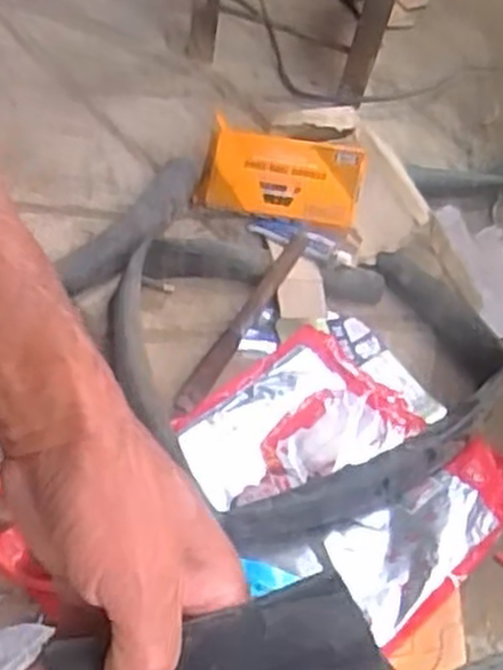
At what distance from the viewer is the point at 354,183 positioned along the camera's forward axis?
799 mm

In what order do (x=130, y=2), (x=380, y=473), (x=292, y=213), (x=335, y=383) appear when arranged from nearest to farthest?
1. (x=380, y=473)
2. (x=335, y=383)
3. (x=292, y=213)
4. (x=130, y=2)

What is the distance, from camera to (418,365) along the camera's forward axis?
76.6 cm

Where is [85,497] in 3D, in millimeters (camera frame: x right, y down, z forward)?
(-58, 57, 308)

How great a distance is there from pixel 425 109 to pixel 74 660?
2.712ft

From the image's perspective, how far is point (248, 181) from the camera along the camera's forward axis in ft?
2.65

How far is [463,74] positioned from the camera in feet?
3.59

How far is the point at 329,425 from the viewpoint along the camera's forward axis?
0.69m

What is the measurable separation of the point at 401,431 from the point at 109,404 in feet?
1.34

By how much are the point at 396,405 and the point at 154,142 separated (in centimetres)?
36.3

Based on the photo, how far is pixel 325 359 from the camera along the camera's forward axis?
720 millimetres

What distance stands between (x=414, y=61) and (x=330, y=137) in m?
0.30

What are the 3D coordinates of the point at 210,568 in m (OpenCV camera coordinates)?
(-0.015, 0.087, 0.327)

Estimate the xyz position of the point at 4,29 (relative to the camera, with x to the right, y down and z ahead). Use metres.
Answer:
(-0.265, -0.328, 0.961)

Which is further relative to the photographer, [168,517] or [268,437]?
[268,437]

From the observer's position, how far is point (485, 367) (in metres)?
0.72

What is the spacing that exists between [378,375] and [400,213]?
0.18 meters

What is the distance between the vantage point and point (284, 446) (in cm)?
67.1

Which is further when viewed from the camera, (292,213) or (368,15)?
(368,15)

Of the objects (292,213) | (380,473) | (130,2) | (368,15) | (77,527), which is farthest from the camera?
(130,2)

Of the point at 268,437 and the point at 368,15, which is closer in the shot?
the point at 268,437

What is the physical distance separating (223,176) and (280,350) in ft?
0.61

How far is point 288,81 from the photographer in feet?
3.35
